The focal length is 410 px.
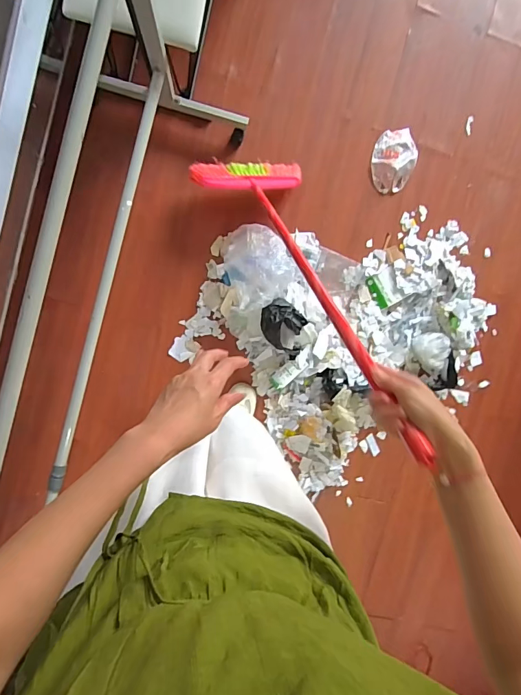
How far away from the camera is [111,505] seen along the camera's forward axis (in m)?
0.362

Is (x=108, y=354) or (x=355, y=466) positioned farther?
(x=355, y=466)

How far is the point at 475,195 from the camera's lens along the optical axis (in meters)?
1.321

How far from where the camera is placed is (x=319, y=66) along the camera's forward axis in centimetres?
124.5

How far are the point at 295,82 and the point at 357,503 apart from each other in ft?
4.444

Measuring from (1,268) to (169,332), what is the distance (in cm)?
46.8

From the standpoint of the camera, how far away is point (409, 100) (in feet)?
4.162

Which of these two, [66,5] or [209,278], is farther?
[209,278]

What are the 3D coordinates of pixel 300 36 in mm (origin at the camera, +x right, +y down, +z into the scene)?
(122, -939, 1227)

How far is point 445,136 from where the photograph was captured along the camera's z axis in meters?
1.298

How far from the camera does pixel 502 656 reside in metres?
0.366

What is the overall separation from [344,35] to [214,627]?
1.520 metres

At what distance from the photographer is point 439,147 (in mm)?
1295

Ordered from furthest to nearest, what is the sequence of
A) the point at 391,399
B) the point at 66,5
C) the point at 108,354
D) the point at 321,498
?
the point at 321,498 → the point at 108,354 → the point at 66,5 → the point at 391,399

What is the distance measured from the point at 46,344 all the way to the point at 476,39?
1.615m

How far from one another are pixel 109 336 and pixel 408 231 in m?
0.997

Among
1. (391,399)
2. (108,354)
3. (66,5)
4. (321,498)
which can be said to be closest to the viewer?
(391,399)

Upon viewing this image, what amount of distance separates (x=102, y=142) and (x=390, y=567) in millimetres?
1641

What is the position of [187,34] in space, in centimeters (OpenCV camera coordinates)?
(-16.7, -71.3, 92.3)

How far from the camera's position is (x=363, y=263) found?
51.40 inches

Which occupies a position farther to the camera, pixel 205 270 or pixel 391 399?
pixel 205 270

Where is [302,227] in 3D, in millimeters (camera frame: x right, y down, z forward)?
(135, -384, 1297)

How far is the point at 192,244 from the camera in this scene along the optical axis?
1.246 meters
